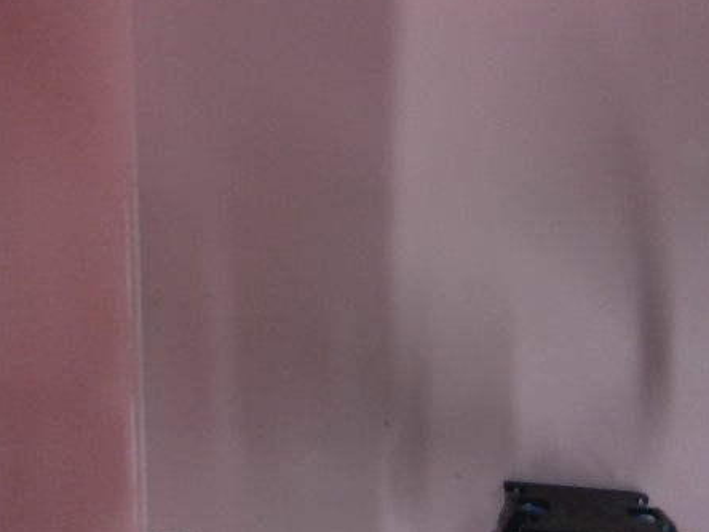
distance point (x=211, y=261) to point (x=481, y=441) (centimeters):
7
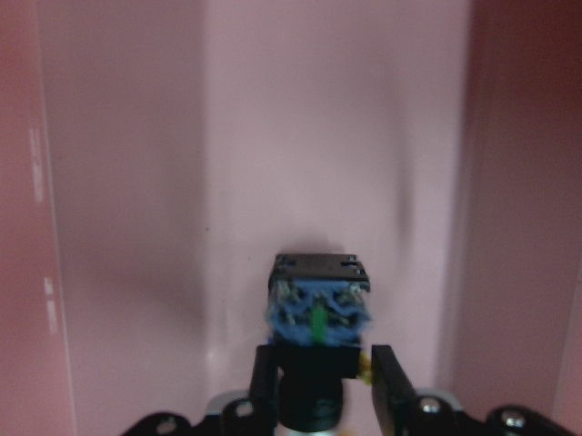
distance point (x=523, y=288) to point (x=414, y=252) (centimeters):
5
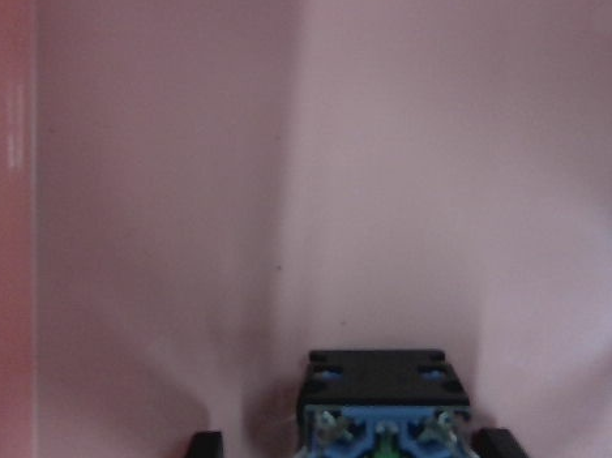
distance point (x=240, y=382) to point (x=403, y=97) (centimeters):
8
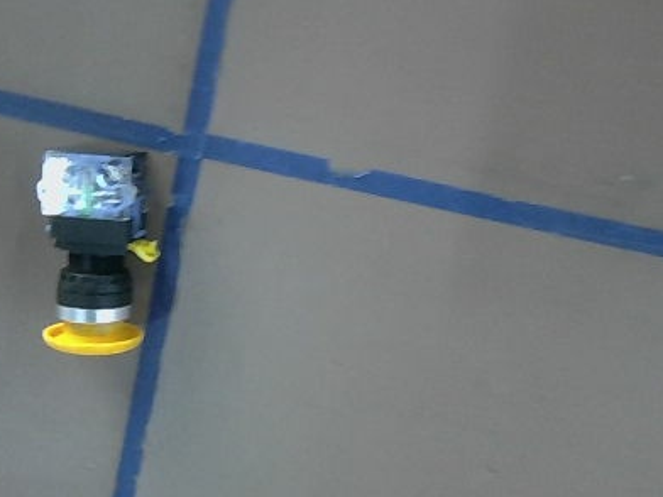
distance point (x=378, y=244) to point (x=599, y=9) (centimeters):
12
